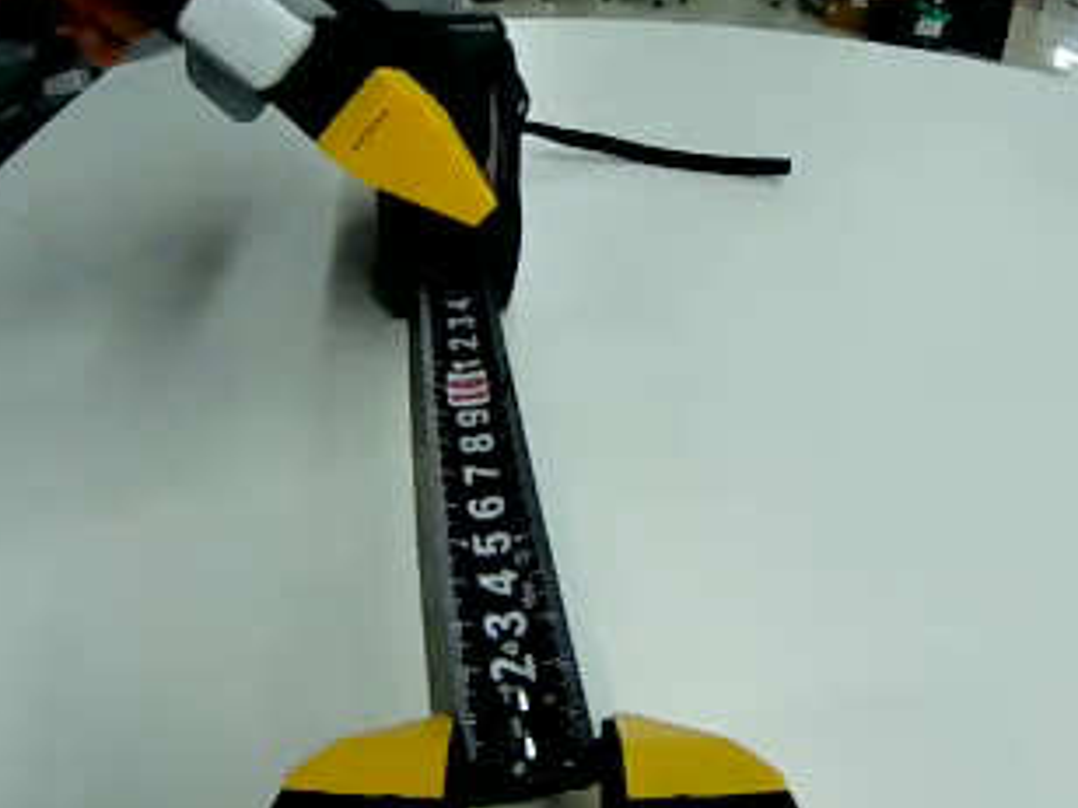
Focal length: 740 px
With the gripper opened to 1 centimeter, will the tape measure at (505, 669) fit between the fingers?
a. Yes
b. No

b.

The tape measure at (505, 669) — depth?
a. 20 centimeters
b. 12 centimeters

b.

